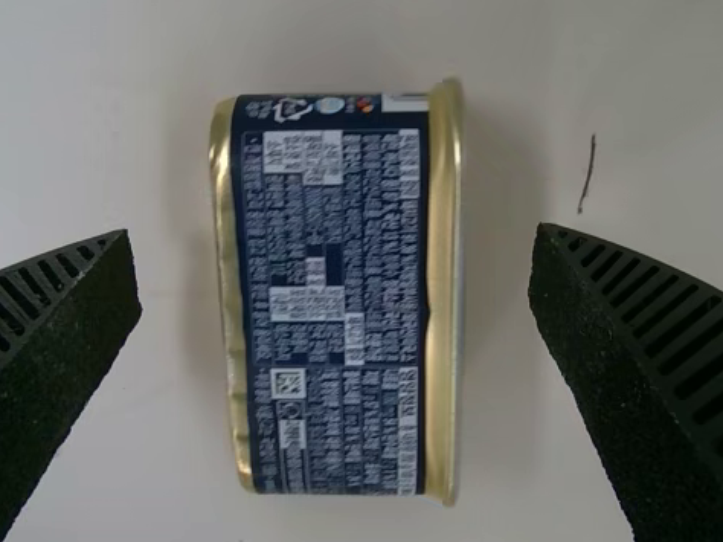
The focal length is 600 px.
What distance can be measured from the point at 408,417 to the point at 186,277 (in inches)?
3.20

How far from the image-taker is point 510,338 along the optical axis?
18.6 cm

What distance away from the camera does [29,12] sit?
153 millimetres

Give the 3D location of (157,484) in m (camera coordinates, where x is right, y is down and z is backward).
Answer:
(-0.065, 0.068, -0.194)

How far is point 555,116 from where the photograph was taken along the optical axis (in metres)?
0.17

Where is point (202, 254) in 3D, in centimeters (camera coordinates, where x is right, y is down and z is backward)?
(-4.6, -0.5, -17.4)

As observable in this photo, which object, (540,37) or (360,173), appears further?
(540,37)

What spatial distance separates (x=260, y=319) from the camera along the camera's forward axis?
0.12m

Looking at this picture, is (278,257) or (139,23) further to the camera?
(139,23)

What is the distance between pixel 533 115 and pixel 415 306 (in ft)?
0.26

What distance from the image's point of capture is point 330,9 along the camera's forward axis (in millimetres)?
157

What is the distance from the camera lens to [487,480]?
19.9 cm

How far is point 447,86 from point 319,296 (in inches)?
2.89

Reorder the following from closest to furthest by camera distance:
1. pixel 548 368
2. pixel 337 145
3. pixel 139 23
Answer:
pixel 337 145 < pixel 139 23 < pixel 548 368

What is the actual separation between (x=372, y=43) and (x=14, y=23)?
94 millimetres

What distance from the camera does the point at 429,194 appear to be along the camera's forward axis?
11.7 centimetres

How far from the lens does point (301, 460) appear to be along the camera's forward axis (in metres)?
0.14

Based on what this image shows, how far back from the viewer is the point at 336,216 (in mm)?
119

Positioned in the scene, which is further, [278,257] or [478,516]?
[478,516]

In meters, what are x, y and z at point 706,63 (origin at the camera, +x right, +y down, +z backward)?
(0.098, -0.059, -0.166)

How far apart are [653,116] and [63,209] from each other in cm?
17.0

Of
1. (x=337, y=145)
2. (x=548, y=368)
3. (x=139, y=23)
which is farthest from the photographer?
(x=548, y=368)

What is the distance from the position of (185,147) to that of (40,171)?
0.04 meters
